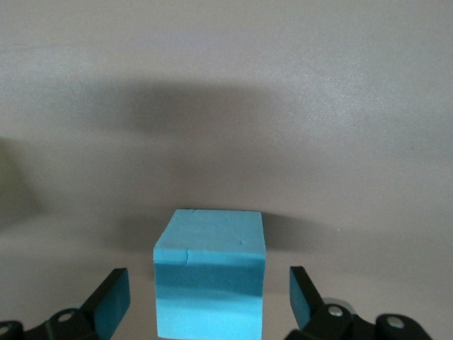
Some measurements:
For the jaws to point directly at the blue block at x=209, y=251, the camera frame direction is up.
Measured from the camera, the blue block at x=209, y=251 is 145 millimeters away.
